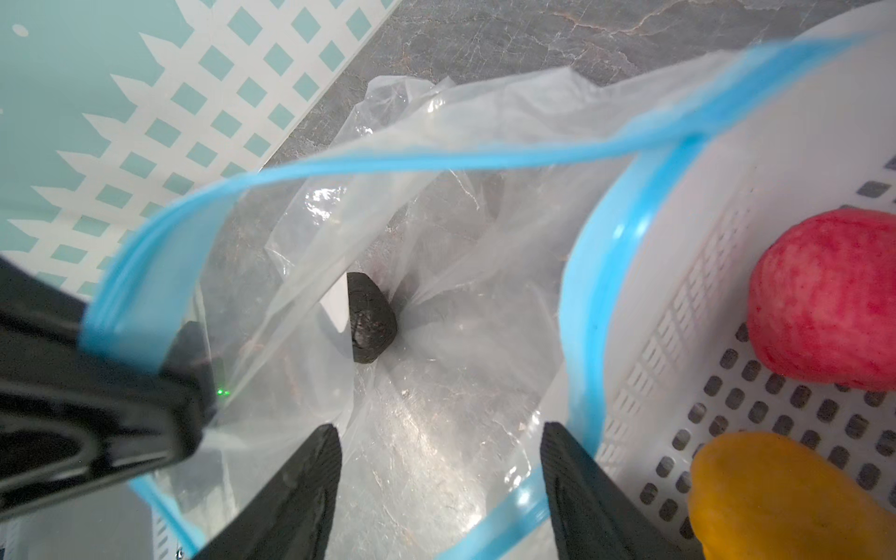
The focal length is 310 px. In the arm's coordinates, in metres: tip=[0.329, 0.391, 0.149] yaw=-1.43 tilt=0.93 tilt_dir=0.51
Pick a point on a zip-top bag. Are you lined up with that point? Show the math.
Zip-top bag: at (484, 218)
Going straight down, the gripper lands at: (526, 421)
Error right in the picture: about -0.019 m
Error up in the picture: about 0.147 m
Picture right, in the arm's axes = (cos(yaw), sin(yaw)) = (cos(-1.43), sin(-1.43)) = (0.140, -0.990)
Picture up, in the arm's axes = (-sin(yaw), cos(yaw)) = (0.990, 0.140)
Move = error right * picture right + error up * picture up = -0.019 * (0.140, -0.990) + 0.147 * (0.990, 0.140) = (0.143, 0.039) m
New position = tip + move = (0.329, 0.391) + (0.143, 0.039) = (0.472, 0.430) m
Length of the move = sqrt(0.143^2 + 0.039^2) = 0.148 m
Lined up (within 0.02 m)? 0.148 >= 0.02, so no
